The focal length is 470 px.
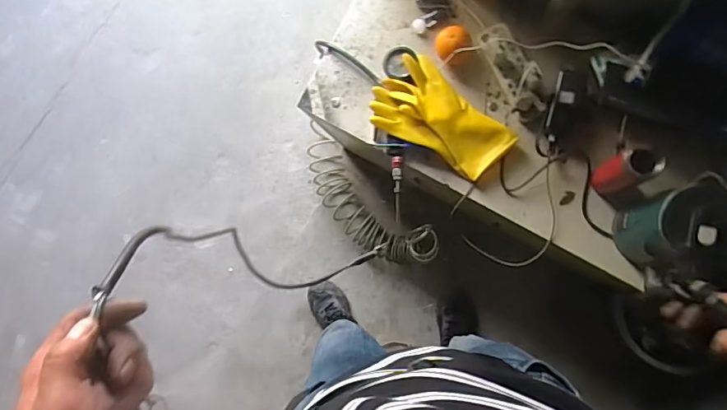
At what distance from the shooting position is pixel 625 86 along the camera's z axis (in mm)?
718

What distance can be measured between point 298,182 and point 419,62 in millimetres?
521

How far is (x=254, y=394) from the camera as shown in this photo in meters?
1.242

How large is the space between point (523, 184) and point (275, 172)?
0.703 metres

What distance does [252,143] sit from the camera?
1.312m

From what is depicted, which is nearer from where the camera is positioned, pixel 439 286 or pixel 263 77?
pixel 439 286

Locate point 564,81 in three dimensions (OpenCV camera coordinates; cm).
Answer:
(35.0, -21.4, 81.6)

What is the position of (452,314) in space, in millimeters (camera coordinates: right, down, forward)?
(209, 256, 1098)

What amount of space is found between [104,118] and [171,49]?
284 mm

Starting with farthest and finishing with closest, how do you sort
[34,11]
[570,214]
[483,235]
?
[34,11], [483,235], [570,214]

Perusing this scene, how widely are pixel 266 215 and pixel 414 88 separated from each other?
0.602m

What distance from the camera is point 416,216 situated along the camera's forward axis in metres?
1.284

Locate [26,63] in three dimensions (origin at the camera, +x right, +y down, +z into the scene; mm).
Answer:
(-1021, -428, 1419)

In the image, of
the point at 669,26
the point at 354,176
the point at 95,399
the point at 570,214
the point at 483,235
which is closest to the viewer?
the point at 95,399

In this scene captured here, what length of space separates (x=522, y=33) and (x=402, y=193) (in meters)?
0.560

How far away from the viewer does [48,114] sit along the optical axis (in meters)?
1.398

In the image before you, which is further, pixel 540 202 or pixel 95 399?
pixel 540 202

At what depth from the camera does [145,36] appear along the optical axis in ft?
4.560

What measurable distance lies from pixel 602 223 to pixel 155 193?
1.151m

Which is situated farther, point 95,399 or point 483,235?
point 483,235

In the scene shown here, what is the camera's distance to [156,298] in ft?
4.349

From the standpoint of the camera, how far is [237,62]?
1.335m

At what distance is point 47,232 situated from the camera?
1.367m
